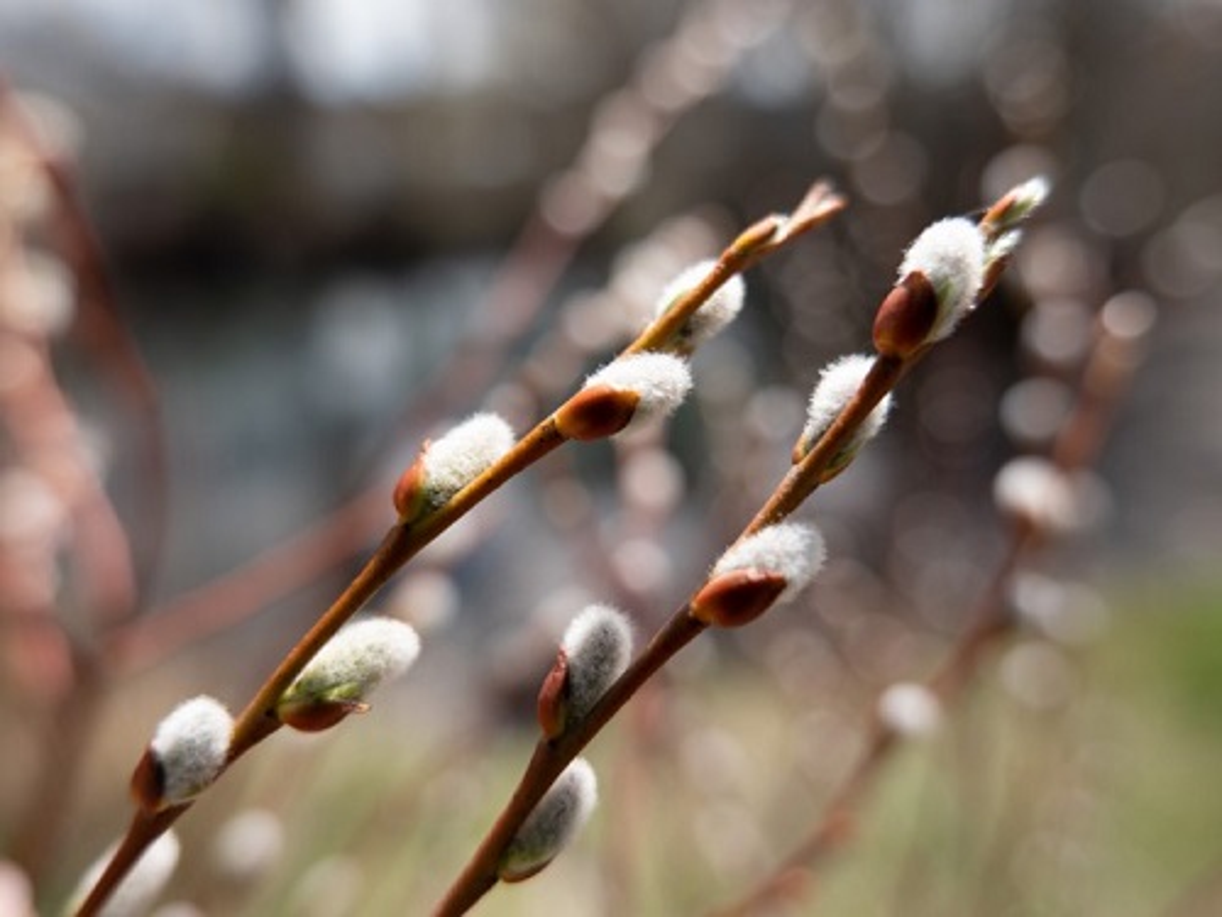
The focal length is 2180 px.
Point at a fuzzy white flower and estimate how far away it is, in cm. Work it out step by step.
Location: (348, 671)
Opposite edges: (282, 720), (409, 624)
Apparent size = √((409 − 282)² + (720 − 624)²) = 159 px
Physical size ≈ 1.5 cm
Distance = focal length × physical size / apparent size = 2180 × 1.5 / 159 = 20.6 cm
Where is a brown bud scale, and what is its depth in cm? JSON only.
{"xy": [736, 597], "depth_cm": 20.1}
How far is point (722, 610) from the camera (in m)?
0.202
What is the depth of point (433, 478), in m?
0.209
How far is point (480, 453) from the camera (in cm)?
21.2
